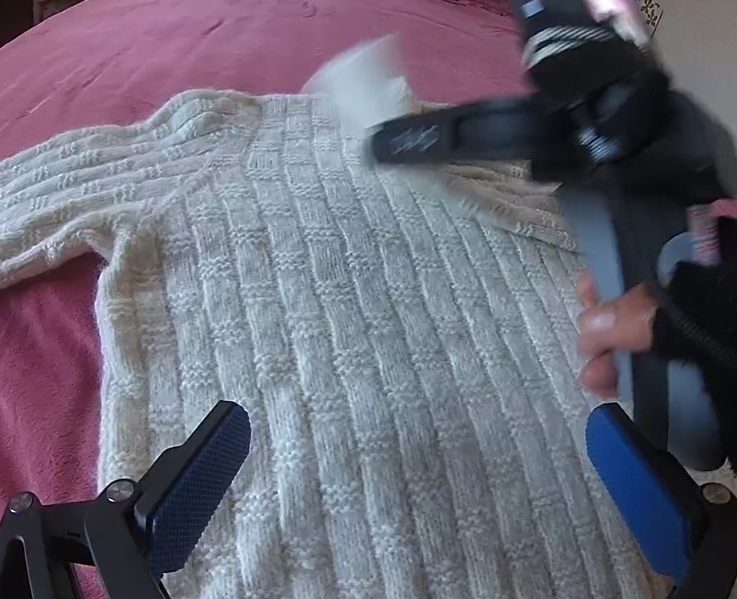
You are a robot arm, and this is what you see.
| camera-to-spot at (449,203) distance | 0.239 m. |
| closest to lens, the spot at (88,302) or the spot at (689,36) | The spot at (88,302). |
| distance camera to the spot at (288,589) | 0.106 m. |
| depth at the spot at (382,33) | 0.519 m. |
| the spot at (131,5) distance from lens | 0.502 m. |
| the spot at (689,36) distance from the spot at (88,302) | 2.181 m. |
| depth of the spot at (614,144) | 0.082 m. |
